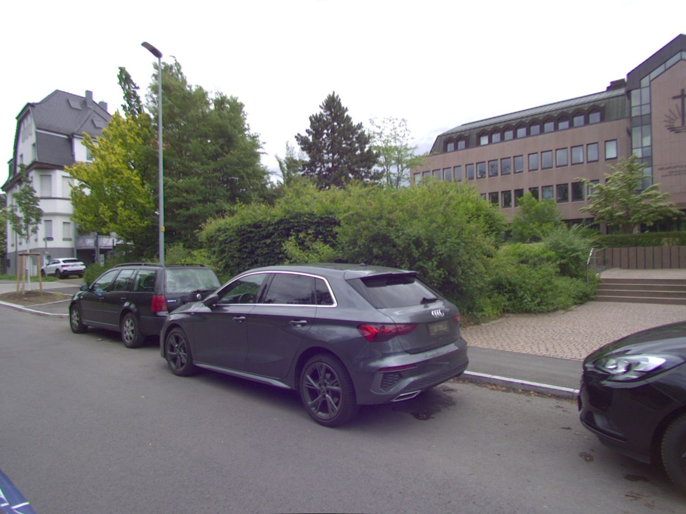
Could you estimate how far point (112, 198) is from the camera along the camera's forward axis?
2097 centimetres

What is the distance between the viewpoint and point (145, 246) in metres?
20.9

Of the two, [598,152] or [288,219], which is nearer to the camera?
[288,219]

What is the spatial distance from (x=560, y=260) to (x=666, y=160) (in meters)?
32.9

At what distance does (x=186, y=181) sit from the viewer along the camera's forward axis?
722 inches

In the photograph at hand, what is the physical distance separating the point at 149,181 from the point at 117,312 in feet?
58.4

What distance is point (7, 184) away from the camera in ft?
134

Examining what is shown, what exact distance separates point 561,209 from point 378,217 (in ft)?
139

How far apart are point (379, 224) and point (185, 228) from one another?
13942 millimetres

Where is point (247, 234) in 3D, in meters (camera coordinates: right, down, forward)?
(-2.64, -0.60, 11.73)

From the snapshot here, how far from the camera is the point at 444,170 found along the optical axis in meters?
53.6

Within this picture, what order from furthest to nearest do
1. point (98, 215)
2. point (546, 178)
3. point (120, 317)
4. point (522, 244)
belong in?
point (546, 178) → point (98, 215) → point (522, 244) → point (120, 317)

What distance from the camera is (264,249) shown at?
1172 cm

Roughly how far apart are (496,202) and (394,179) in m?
30.8

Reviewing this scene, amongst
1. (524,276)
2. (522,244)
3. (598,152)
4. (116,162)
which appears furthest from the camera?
(598,152)

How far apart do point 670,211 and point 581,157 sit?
29.8 meters

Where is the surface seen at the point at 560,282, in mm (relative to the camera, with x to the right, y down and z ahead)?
(5150, 592, 10401)

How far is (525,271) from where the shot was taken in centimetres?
1057

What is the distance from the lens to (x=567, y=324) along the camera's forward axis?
8.35 meters

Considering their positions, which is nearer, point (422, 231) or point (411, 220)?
point (422, 231)

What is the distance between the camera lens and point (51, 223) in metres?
34.6

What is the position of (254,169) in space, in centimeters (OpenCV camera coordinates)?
(-447, -432, 2148)

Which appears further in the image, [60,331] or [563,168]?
[563,168]
